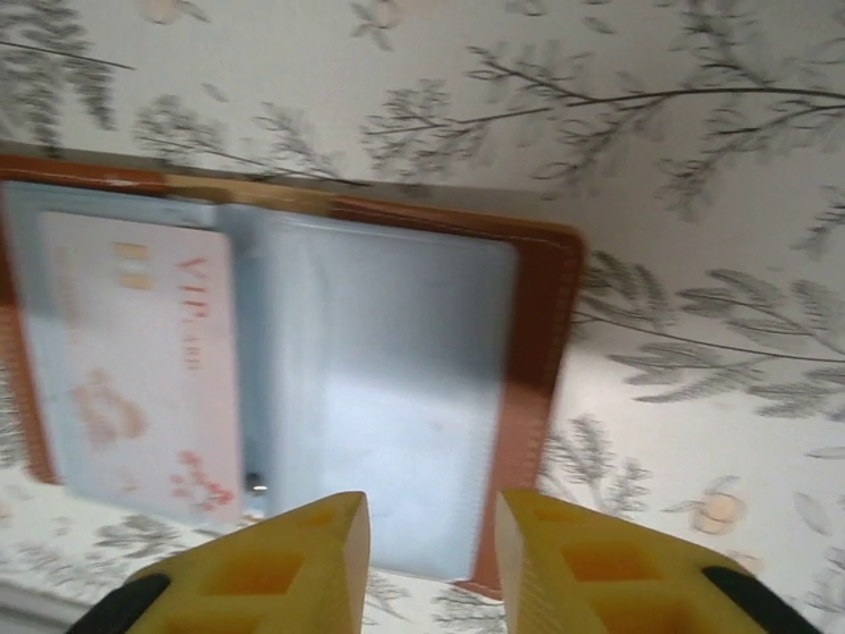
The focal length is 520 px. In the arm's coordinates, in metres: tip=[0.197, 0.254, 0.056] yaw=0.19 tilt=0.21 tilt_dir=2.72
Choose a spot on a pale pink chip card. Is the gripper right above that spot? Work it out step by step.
Pale pink chip card: pixel (134, 349)
Where the gripper would land: (458, 408)
Error right in the picture: about -0.087 m
Error up in the picture: about 0.014 m
Picture right, in the arm's axes = (cos(yaw), sin(yaw)) = (cos(0.19), sin(0.19)) = (0.982, 0.189)
Picture up, in the arm's axes = (-sin(yaw), cos(yaw)) = (-0.189, 0.982)
Move = error right * picture right + error up * picture up = -0.087 * (0.982, 0.189) + 0.014 * (-0.189, 0.982) = (-0.088, -0.003) m
Target = tip + move = (0.197, 0.254) + (-0.088, -0.003) = (0.109, 0.251) m
Distance to move = sqrt((-0.088)^2 + (-0.003)^2) = 0.088 m
Lined up (within 0.02 m)? 0.088 >= 0.02, so no
